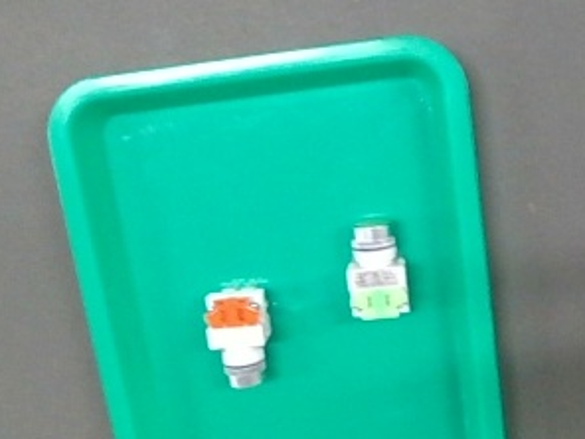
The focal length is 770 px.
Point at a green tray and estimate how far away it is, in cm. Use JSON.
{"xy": [212, 175], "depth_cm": 50.8}
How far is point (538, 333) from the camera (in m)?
0.534
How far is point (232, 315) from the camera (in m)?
0.500
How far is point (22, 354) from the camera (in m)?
0.537
